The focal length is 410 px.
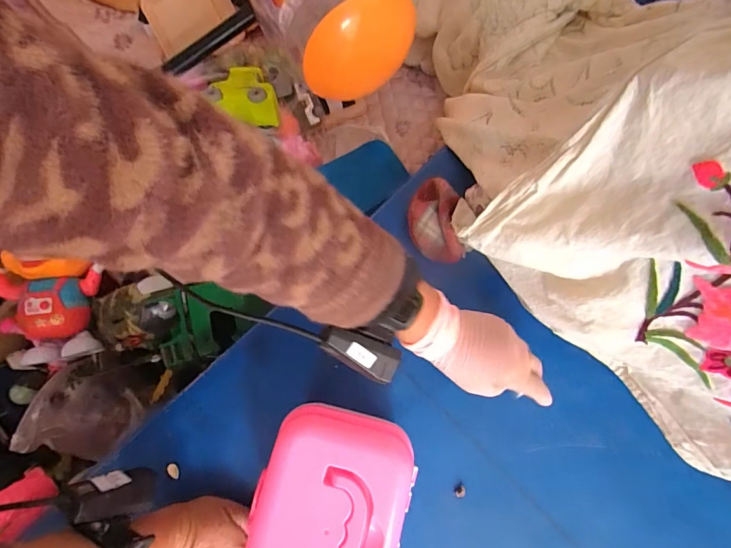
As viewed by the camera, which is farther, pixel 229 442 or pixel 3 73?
pixel 229 442

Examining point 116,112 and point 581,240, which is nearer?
point 116,112

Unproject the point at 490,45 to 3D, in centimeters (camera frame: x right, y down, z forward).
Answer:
(17.2, -31.2, 55.4)

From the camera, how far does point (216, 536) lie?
0.39 meters

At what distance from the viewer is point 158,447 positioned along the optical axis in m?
0.45

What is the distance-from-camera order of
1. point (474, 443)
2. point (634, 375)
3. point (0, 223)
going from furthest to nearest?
point (474, 443), point (634, 375), point (0, 223)

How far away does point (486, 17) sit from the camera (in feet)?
1.80

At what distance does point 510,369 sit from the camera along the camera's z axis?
36.4 centimetres

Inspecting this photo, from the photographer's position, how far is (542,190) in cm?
31.9

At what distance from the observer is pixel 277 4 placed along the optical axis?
1.604 feet

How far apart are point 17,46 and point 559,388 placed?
0.51 m

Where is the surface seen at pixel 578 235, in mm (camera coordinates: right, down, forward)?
(160, -29, 300)

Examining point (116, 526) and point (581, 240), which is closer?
point (581, 240)

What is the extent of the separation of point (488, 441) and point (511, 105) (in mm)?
387

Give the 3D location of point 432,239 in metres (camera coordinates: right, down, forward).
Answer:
(0.076, -0.038, 0.456)

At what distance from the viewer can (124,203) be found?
0.19 m

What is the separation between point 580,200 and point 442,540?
365 mm

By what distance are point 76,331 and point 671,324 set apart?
72.7 centimetres

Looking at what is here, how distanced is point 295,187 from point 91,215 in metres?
0.11

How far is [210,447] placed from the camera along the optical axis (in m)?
0.45

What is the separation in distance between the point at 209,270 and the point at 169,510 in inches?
11.76

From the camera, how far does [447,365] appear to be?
376 millimetres

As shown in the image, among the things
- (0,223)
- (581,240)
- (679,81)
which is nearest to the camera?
(0,223)
